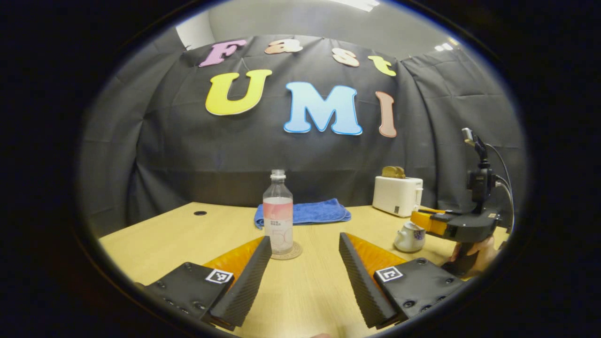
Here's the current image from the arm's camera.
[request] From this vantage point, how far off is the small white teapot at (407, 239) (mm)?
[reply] 246 mm.
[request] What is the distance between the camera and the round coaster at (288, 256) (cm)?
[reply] 28.7 cm.
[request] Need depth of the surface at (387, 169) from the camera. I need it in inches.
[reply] 23.7 in.
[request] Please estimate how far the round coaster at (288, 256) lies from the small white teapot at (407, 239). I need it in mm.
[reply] 277 mm.
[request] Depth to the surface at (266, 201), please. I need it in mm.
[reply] 290 mm.
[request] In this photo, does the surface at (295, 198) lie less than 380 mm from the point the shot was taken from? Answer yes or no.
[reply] No.
